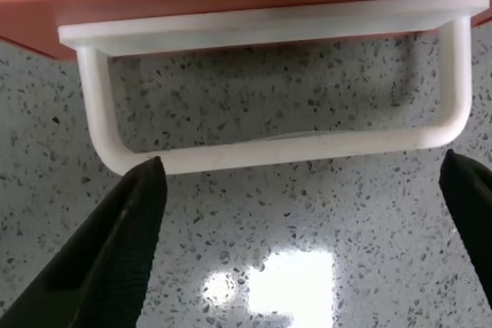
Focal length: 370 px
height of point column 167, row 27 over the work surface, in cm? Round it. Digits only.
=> 6
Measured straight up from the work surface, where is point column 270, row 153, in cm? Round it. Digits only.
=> 4
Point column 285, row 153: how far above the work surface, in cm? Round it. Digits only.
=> 4
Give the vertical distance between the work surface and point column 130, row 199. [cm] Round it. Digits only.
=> 9
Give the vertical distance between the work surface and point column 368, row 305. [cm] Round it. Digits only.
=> 0
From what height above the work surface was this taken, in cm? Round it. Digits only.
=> 19
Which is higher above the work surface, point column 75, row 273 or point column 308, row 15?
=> point column 75, row 273
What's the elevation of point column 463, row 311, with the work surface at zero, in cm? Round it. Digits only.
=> 0
